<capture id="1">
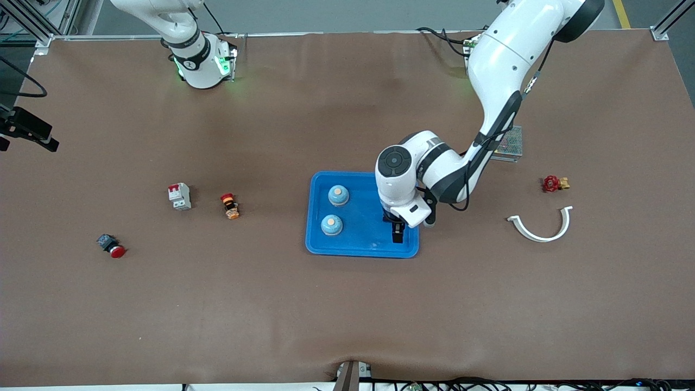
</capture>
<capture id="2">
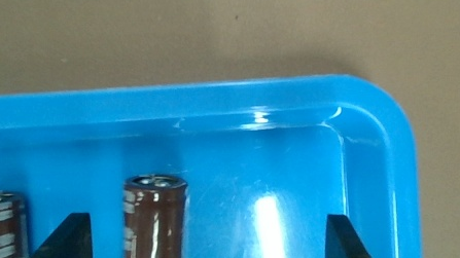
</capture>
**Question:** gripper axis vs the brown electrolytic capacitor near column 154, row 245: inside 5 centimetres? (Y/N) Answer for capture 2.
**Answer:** Y

